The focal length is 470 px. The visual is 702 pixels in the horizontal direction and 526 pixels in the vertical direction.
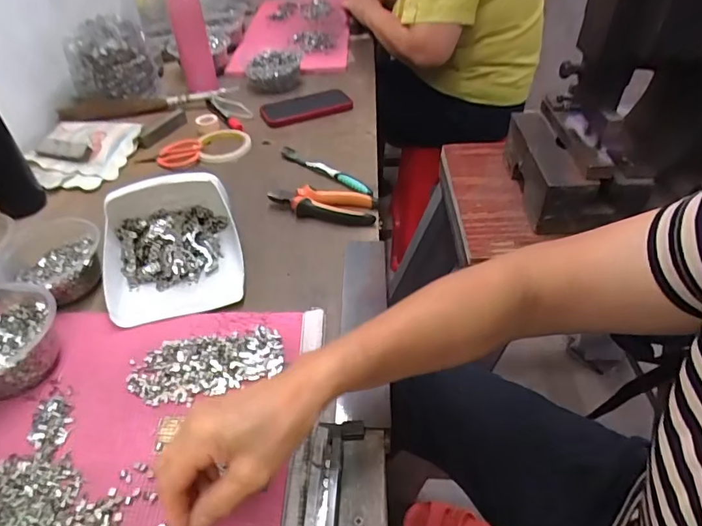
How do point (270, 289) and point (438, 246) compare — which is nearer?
point (270, 289)

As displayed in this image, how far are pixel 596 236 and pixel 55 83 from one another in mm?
1002

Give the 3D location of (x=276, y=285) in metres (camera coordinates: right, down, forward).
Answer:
(-0.087, 0.026, 0.541)

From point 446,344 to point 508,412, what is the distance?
0.25 meters

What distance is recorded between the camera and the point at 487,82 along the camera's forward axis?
1.16m

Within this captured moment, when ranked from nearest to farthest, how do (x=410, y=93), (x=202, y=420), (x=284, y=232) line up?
(x=202, y=420) < (x=284, y=232) < (x=410, y=93)

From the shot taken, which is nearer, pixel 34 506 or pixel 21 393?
pixel 34 506

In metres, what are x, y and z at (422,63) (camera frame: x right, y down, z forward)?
(0.170, -0.478, 1.126)

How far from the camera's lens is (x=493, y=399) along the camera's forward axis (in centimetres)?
57.6

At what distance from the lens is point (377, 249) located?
56.7cm

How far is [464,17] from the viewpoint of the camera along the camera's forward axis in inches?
40.50

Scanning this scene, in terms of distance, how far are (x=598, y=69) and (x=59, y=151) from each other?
801mm

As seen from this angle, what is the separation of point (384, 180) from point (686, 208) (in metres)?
1.56

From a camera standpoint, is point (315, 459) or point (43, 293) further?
point (43, 293)

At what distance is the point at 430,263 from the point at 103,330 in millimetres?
671

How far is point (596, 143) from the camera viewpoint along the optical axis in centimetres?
66.0

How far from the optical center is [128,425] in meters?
0.41

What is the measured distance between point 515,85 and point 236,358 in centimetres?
103.8

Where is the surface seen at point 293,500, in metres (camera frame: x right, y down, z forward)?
(-0.045, 0.183, 0.360)

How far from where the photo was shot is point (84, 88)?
89.6 centimetres

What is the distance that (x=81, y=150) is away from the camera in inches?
29.25

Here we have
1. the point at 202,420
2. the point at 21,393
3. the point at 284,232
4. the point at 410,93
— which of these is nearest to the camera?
the point at 202,420

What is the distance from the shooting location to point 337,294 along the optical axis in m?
0.53
